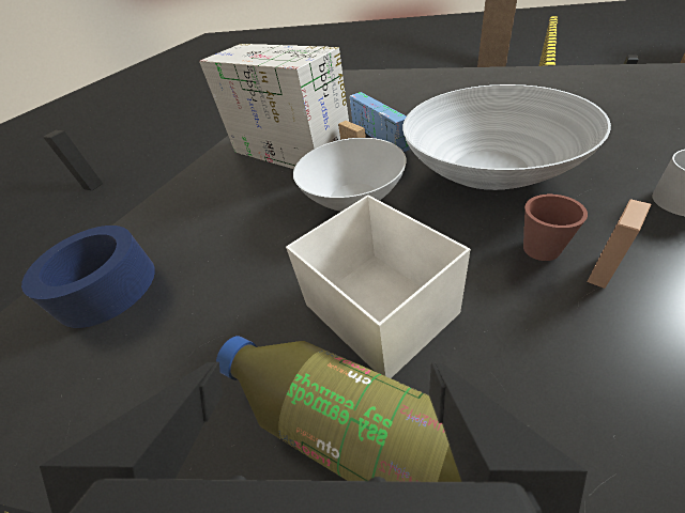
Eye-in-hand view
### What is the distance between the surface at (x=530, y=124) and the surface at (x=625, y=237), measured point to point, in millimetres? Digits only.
259

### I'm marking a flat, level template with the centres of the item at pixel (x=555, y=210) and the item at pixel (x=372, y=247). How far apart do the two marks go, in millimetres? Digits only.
174

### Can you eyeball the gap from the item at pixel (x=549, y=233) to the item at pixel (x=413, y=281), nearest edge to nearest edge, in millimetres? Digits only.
92

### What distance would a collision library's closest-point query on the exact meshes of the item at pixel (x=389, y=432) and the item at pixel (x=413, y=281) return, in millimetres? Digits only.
12

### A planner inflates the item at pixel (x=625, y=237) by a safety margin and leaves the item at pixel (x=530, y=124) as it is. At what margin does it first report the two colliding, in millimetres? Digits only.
68

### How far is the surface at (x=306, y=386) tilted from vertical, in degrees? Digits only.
82

